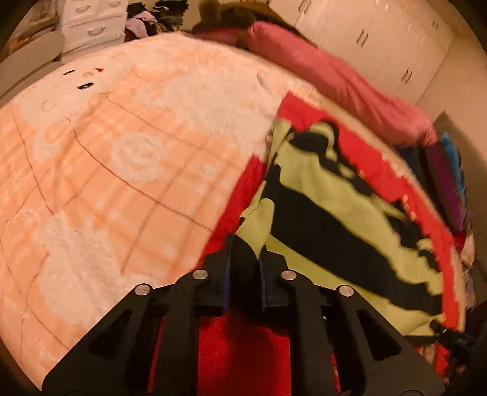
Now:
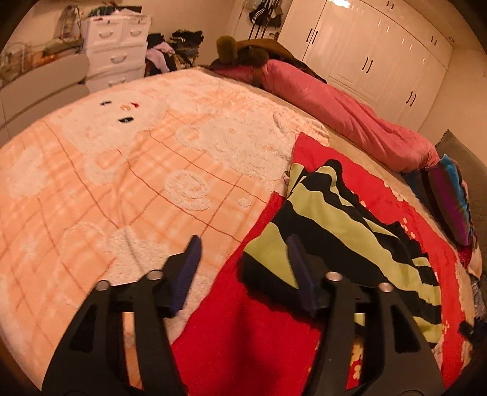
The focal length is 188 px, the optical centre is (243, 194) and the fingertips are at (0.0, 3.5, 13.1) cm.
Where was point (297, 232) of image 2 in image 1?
[282, 210]
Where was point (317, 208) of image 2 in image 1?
[310, 178]
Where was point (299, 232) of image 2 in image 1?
[285, 212]
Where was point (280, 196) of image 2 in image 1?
[260, 161]
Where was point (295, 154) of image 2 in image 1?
[281, 112]
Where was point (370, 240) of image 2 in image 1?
[377, 220]
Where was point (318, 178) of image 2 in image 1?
[311, 139]
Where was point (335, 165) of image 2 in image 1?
[331, 127]
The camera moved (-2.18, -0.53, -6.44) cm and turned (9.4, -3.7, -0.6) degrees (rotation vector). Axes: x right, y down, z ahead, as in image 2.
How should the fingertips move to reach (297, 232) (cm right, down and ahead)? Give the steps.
In image 1: (282, 210)
Lens distortion: too large to triangulate
Estimated depth: about 19.1 cm
Right of the camera: about 5.8 cm
Down from the camera: about 4.0 cm
From the fingertips = (right, down, depth) - fingertips = (5.8, 4.0, 19.1) - (0.0, 3.5, 13.1) = (5.8, 0.5, 6.0) cm
Between the fingers? no
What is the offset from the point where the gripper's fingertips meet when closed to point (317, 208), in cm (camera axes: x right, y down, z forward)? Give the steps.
In image 1: (310, 178)
Lens distortion: small
With the camera's turn undone = (310, 178) rotated by (-9.4, 3.7, 0.6) degrees = (324, 210)
Shift in x = 324 - 317 = 7 px, too small to triangulate
Estimated depth: about 21.0 cm
Right of the camera: about 8.8 cm
Down from the camera: about 1.6 cm
From the fingertips = (right, down, depth) - fingertips = (8.8, 1.6, 21.0) - (0.0, 3.5, 13.1) = (8.8, -1.9, 7.9) cm
Between the fingers? no
